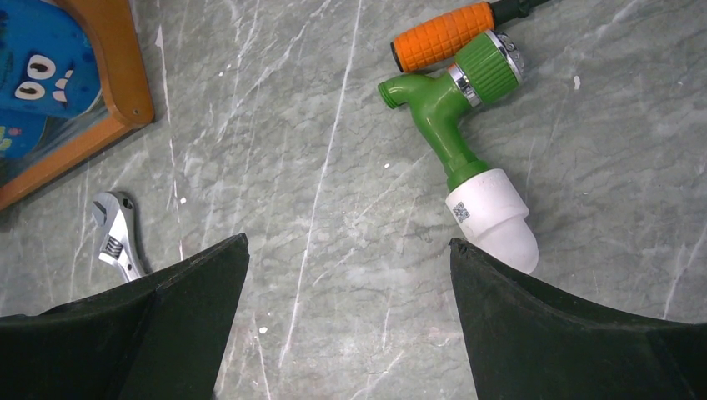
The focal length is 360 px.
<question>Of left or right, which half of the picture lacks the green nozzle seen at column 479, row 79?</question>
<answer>left</answer>
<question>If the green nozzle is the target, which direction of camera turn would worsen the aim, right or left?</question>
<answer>left</answer>
